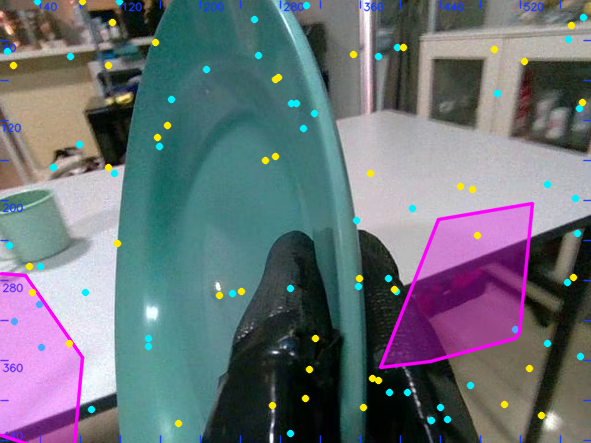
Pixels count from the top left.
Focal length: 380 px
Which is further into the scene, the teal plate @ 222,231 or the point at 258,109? The teal plate @ 222,231.
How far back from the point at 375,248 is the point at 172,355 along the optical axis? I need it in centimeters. ~11.3cm.
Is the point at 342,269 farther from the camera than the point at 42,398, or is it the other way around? The point at 42,398.
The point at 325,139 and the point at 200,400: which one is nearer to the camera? The point at 325,139.
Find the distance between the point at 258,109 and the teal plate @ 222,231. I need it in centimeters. ~5.9cm.
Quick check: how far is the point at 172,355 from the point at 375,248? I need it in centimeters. ~15.4cm.
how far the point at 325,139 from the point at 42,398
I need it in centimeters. ~34.2cm.
